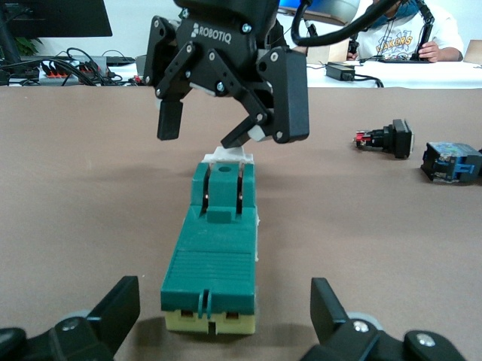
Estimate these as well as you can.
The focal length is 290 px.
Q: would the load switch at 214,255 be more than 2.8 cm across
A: yes
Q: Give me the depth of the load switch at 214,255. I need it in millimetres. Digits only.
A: 149
